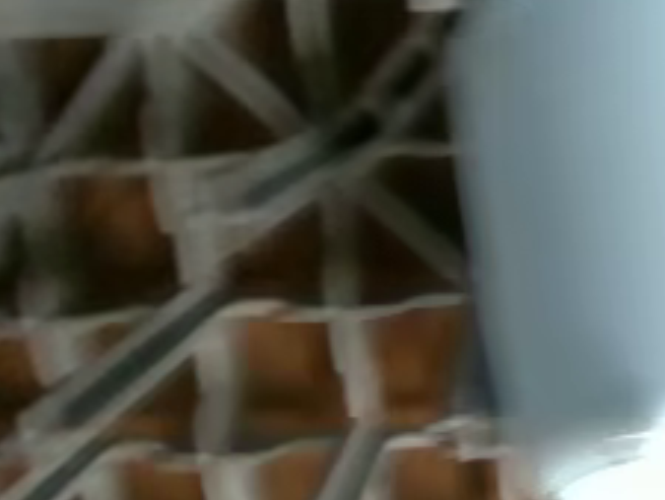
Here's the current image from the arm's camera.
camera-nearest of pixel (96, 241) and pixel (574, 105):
pixel (574, 105)
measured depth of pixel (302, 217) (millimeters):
244
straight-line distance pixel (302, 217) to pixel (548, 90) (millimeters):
95
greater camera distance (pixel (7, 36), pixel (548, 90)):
pixel (7, 36)
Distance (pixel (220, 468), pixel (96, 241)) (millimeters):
68
